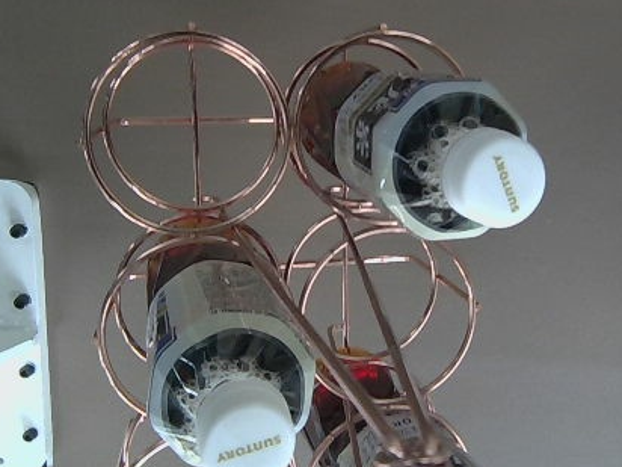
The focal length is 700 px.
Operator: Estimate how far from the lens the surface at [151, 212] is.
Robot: 0.559 m.
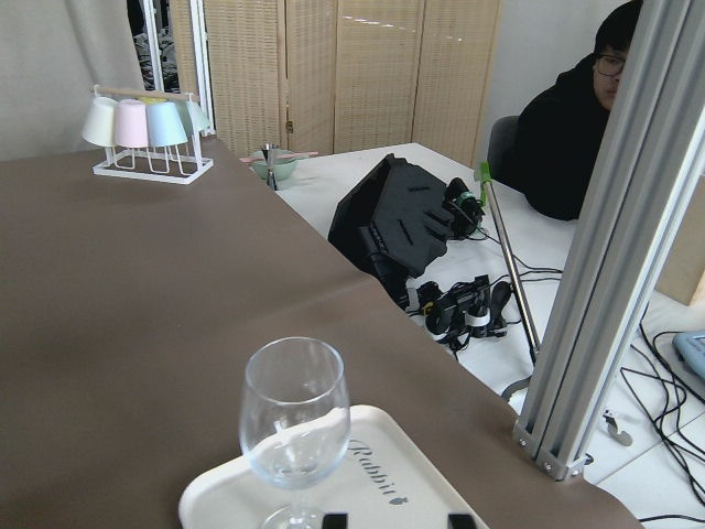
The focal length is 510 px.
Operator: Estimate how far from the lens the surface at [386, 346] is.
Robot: 0.658 m.
